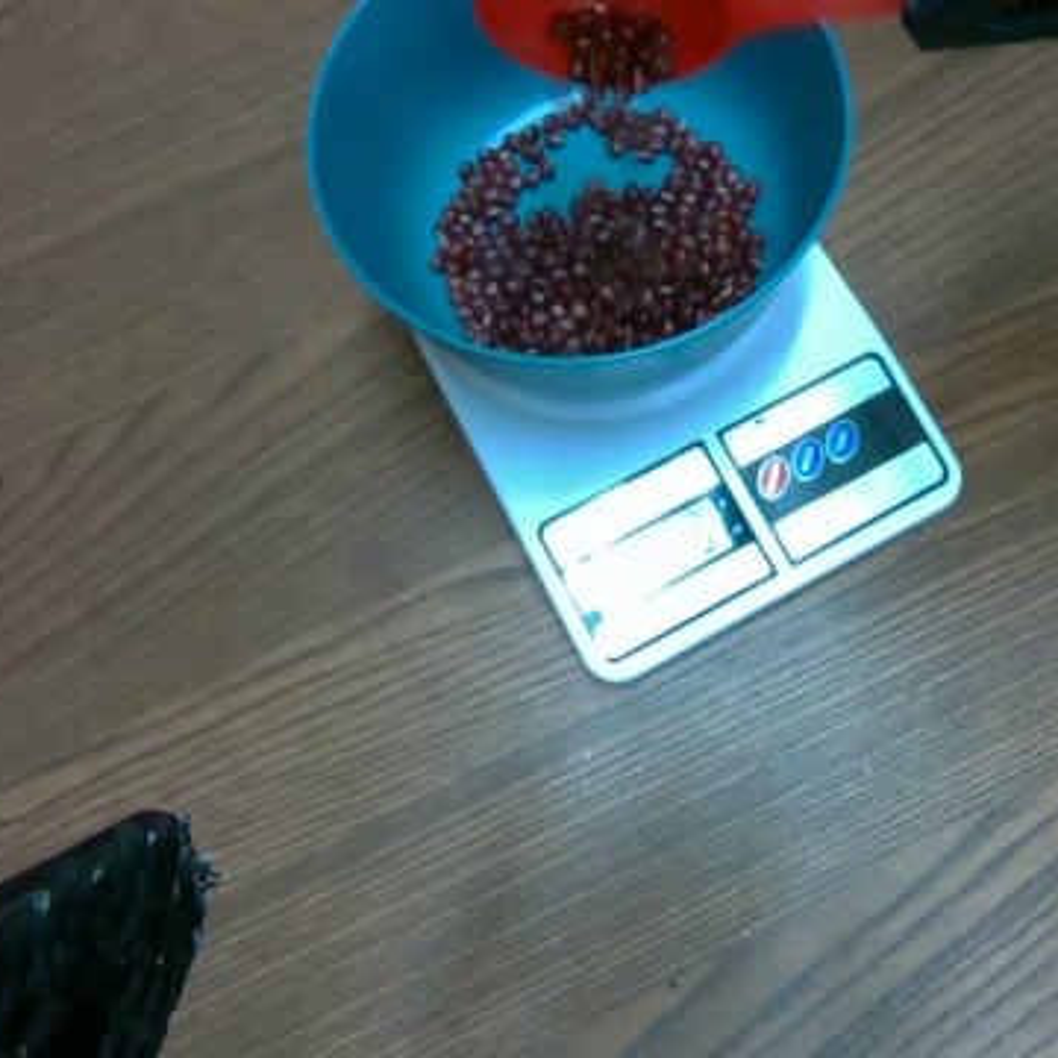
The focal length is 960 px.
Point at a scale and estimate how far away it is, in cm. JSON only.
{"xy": [697, 489], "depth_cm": 34.4}
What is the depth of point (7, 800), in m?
0.342
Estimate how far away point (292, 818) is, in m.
0.337
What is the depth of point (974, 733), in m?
0.337
